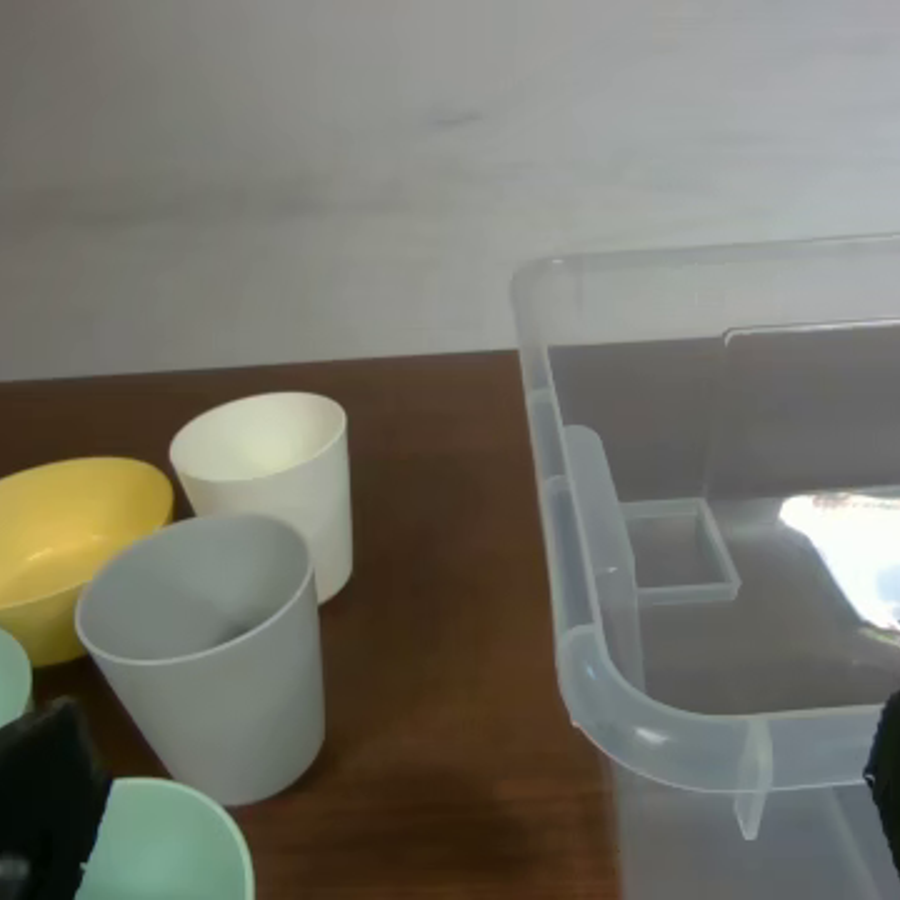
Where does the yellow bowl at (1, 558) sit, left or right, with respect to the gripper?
Left.
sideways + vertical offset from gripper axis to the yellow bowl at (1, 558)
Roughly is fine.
Left: 25 cm / down: 15 cm.
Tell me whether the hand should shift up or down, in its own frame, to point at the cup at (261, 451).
Down.
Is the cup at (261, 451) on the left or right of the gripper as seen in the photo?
Left.
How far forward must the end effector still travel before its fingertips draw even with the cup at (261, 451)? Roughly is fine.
About 27 cm.
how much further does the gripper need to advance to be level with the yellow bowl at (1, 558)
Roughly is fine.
About 26 cm.
